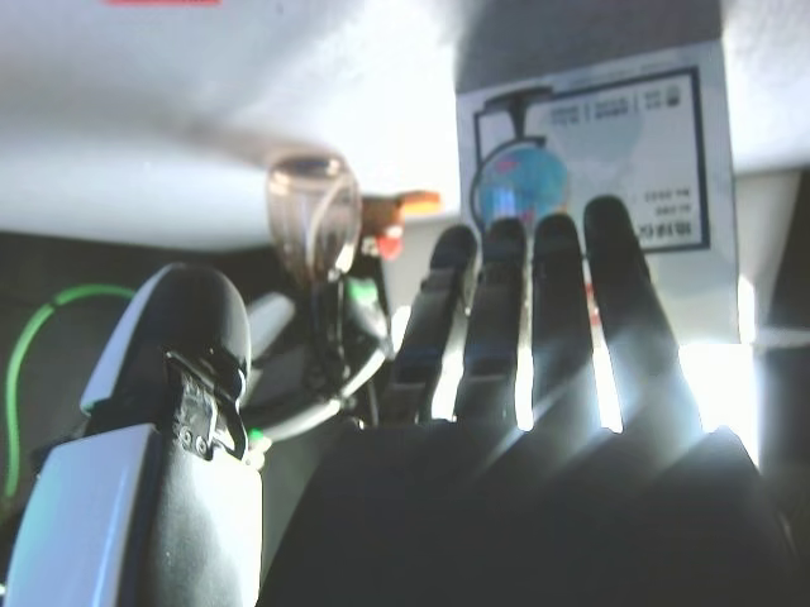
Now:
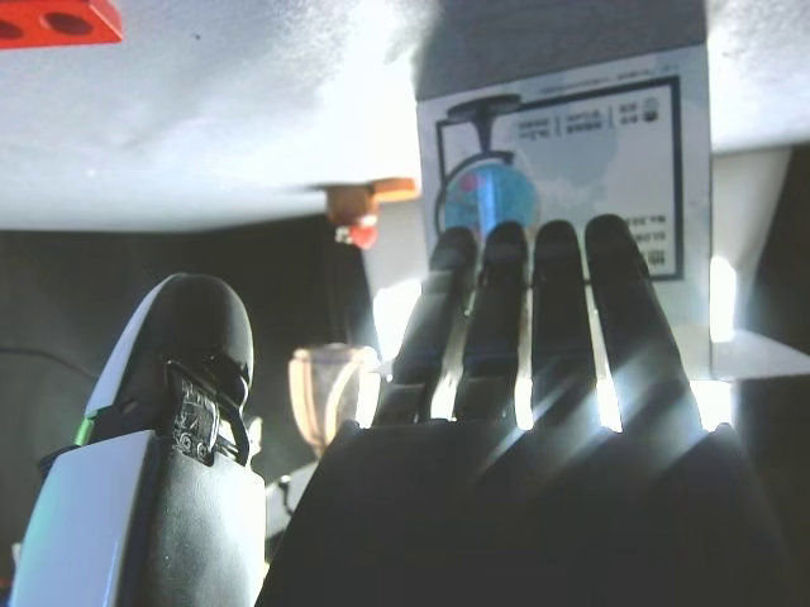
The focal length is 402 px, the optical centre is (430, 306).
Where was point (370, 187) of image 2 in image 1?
[398, 201]
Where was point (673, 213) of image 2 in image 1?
[698, 187]
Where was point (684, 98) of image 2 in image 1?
[703, 85]
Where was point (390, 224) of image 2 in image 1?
[412, 243]
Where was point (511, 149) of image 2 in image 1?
[544, 134]
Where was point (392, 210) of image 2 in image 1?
[415, 230]
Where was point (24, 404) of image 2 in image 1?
[48, 403]
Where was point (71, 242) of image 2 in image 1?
[109, 250]
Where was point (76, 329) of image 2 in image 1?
[105, 334]
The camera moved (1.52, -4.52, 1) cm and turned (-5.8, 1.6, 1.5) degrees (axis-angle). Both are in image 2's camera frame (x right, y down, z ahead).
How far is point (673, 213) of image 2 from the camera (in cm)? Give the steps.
Match in image 1: (698, 187)
Lens distortion: too large to triangulate
Estimated depth ≈ 21.0 cm
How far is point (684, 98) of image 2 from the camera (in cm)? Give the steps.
Match in image 1: (703, 85)
Lens distortion: too large to triangulate
Estimated depth ≈ 20.1 cm
